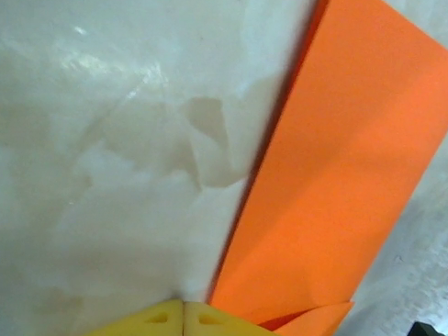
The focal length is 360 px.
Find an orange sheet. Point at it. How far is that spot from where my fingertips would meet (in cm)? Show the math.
Where the fingertips would meet: at (183, 319), depth ≈ 9.4 cm
Orange sheet: at (379, 92), depth ≈ 10.7 cm
Ahead = object depth - fingertip depth = 10.7 - 9.4 = 1.3 cm
Right of the fingertips ≈ 5.9 cm
Down from the fingertips ≈ -6.3 cm
Straight-line distance = sqrt(ahead^2 + right^2 + down^2) = sqrt(1.3^2 + 5.9^2 + (-6.3)^2) = 8.7 cm
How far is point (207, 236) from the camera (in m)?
0.089
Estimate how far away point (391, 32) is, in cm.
9.9
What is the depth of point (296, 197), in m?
0.104
